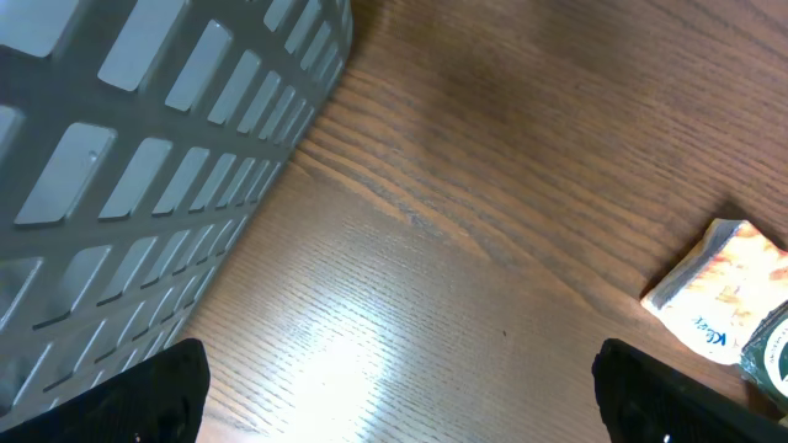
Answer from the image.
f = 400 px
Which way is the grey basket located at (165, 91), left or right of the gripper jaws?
Left.
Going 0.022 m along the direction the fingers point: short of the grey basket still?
Yes.
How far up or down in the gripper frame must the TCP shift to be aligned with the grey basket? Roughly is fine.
Up by 0.06 m.
